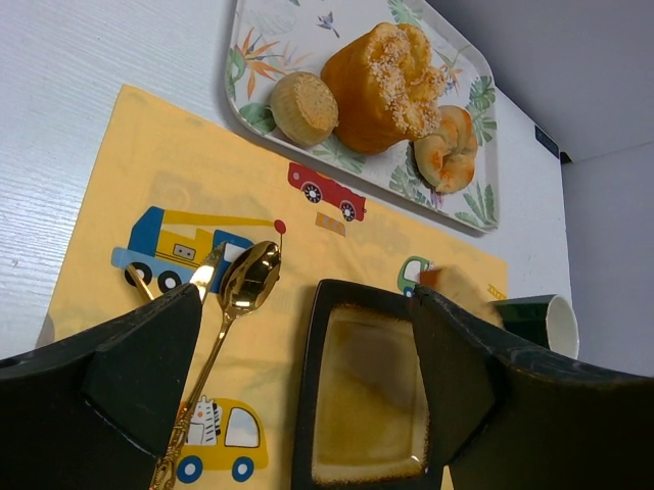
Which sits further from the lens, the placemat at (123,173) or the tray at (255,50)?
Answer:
The tray
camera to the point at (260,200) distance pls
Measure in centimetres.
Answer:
36.0cm
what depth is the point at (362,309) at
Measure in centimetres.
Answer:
39.2cm
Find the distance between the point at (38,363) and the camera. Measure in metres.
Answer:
0.073m
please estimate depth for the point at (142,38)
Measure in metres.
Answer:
0.319m
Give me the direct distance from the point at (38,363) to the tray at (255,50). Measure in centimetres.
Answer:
37.2cm
